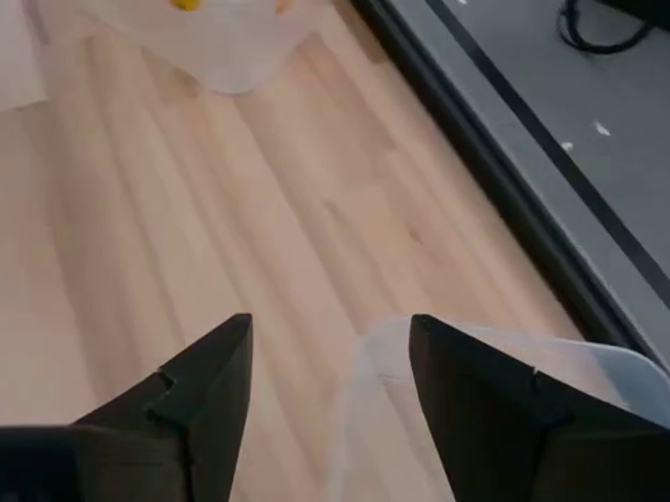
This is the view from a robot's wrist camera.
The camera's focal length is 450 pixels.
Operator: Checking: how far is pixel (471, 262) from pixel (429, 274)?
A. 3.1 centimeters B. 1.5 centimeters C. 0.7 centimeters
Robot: A
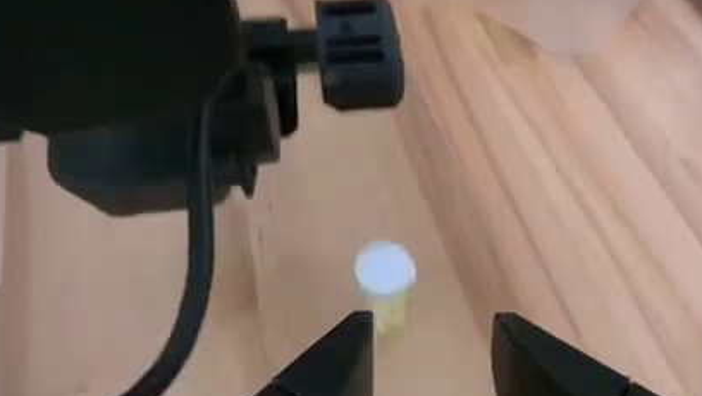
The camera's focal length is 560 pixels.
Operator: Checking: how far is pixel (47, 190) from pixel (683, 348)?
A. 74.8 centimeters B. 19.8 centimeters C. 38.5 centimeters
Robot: C
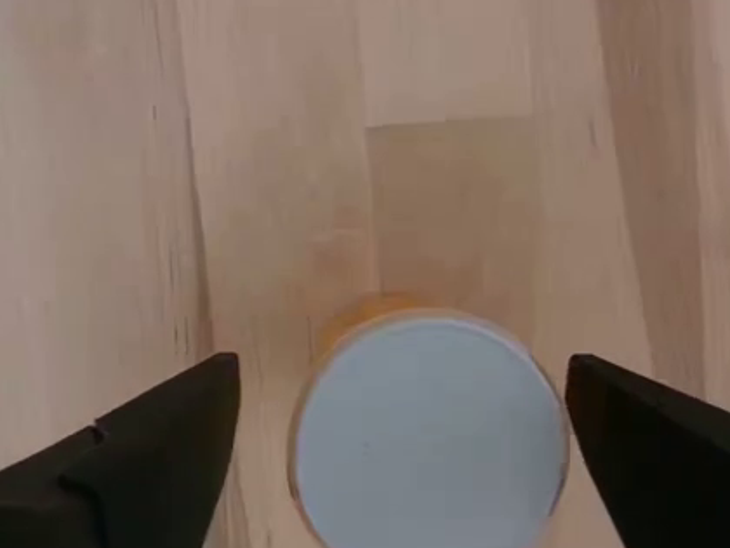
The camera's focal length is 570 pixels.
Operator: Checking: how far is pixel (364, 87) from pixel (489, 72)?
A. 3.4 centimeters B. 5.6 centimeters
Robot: A
